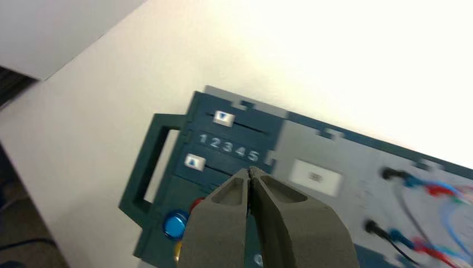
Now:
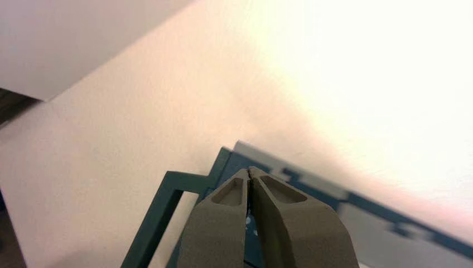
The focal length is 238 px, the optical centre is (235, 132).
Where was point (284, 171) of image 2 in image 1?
[242, 103]
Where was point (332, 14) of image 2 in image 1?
out of view
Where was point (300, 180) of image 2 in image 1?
[253, 107]
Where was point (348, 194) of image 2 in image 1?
[288, 113]
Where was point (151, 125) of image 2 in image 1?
[138, 92]
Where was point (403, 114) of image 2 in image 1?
[338, 64]
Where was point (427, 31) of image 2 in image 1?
out of view
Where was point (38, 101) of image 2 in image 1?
[36, 81]
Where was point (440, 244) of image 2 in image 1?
[350, 140]
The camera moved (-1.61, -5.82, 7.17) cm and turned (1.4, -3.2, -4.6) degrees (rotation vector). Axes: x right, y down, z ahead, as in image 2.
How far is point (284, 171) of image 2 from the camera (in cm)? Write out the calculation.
In image 1: (242, 103)
Lens distortion: small
Without the rotation = (242, 103) rotated by (-1.4, 3.2, 4.6) degrees = (257, 110)
Shift in y = 110 − 171 = -61 px
Pixels from centre = 110 − 132 = -22 px
Depth = (focal length × move down − pixels from centre × move ahead) / shift = (238 × (-5.82) − (-22) × 7.17) / (-61) = (-1385.16 − (-157.74)) / (-61) = -1227.42 / (-61) = 20.1 cm
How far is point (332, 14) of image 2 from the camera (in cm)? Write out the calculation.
In image 1: out of view, so can't triangulate
Depth by eye ≈ 31.1 cm
